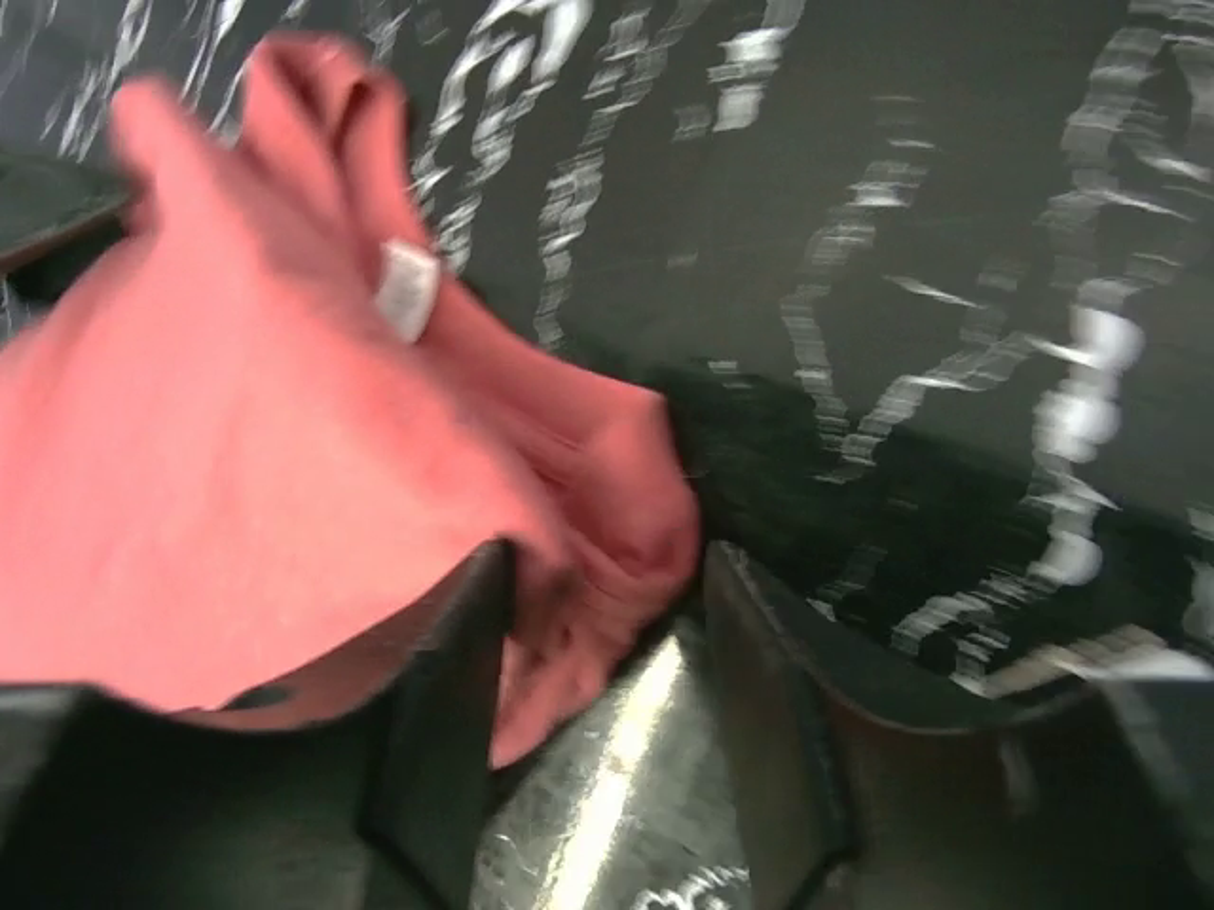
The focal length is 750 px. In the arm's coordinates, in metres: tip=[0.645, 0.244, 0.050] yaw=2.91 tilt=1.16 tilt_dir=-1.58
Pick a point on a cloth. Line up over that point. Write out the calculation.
Cloth: at (241, 473)
Where the gripper would land: (644, 567)
Error right in the image: about -0.103 m
Error up in the image: about 0.027 m
Image right, in the arm's axes = (cos(yaw), sin(yaw)) = (cos(2.91), sin(2.91)) = (-0.973, 0.230)
Image up, in the arm's axes = (-sin(yaw), cos(yaw)) = (-0.230, -0.973)
Move = error right * image right + error up * image up = -0.103 * (-0.973, 0.230) + 0.027 * (-0.230, -0.973) = (0.094, -0.050) m
Goal = tip + move = (0.645, 0.244) + (0.094, -0.050) = (0.739, 0.194) m
Length of the move = sqrt(0.094^2 + (-0.050)^2) = 0.106 m
Already lined up (within 0.02 m)? 0.106 >= 0.02, so no
